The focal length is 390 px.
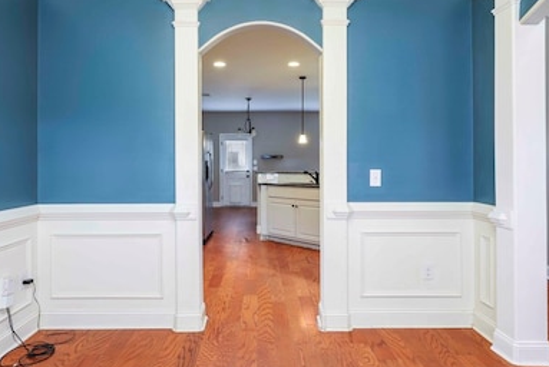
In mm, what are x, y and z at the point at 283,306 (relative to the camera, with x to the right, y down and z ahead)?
(60, 1007, 3310)

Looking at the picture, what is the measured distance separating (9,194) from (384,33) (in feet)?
8.96

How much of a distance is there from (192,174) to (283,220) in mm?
3325

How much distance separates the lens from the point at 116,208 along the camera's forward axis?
2731mm

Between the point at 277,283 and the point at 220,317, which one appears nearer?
the point at 220,317

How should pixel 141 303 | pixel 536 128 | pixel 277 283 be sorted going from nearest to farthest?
pixel 536 128 → pixel 141 303 → pixel 277 283

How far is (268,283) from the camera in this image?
12.9 feet

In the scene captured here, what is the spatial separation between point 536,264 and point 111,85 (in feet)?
9.71

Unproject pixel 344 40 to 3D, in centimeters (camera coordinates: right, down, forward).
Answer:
(49, -102, 276)

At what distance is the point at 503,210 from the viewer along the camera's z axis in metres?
2.48

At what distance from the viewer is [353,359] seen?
2450 mm

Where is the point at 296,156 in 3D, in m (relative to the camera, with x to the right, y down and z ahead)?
(0.54, -0.72, 10.46)

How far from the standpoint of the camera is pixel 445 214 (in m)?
2.88

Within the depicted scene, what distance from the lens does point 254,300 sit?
3.43 m

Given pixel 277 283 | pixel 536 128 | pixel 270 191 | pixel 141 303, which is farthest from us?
pixel 270 191

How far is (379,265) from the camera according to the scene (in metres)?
2.90

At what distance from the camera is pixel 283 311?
3.18m

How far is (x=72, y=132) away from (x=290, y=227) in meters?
3.69

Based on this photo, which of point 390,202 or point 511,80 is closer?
point 511,80

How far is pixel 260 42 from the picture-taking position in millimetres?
4529

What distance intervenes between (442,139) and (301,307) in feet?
5.58

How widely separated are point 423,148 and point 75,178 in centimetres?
249

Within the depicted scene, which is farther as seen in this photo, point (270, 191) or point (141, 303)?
point (270, 191)
